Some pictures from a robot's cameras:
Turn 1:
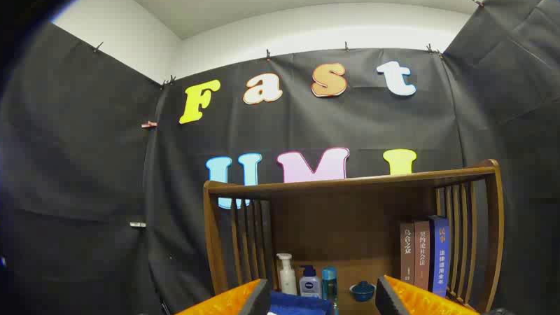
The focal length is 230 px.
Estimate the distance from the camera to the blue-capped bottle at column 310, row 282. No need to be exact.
545 mm
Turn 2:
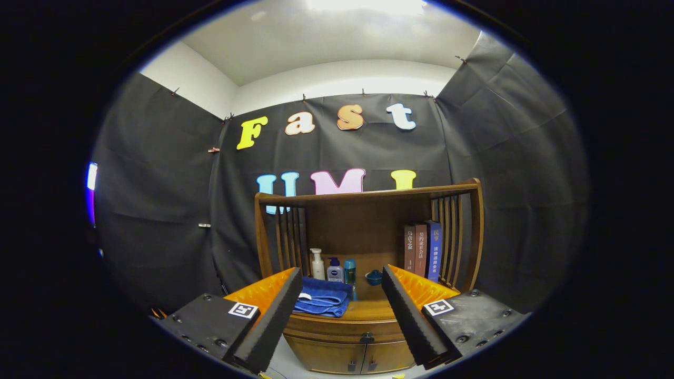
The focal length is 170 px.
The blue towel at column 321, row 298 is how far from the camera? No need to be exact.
405 mm
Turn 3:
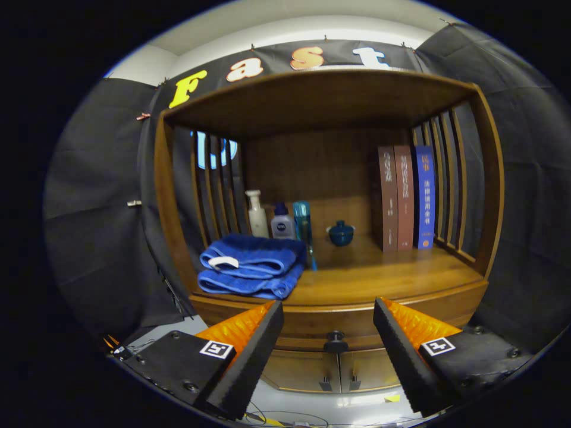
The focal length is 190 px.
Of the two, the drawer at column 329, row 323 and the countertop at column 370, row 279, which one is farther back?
the countertop
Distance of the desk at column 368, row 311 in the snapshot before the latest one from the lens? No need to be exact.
379 mm
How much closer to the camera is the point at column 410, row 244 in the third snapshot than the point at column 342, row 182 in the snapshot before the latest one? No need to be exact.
772 mm
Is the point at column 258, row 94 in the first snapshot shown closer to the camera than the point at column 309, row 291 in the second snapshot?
no
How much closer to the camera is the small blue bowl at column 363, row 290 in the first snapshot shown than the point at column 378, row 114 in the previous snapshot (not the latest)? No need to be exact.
829 mm
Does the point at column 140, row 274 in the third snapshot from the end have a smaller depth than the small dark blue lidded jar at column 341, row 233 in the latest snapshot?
no
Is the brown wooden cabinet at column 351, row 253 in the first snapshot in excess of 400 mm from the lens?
yes
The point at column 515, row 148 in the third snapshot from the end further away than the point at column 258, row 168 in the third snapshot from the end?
no
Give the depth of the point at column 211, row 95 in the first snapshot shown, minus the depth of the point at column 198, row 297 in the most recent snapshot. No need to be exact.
1190 mm
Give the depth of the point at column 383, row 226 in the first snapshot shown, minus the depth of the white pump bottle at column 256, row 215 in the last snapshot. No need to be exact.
132 mm
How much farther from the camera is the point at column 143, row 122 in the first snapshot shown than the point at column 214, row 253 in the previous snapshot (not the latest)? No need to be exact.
312 mm
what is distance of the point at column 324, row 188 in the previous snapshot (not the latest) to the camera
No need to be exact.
1139 mm
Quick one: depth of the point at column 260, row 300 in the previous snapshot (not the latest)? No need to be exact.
80 mm
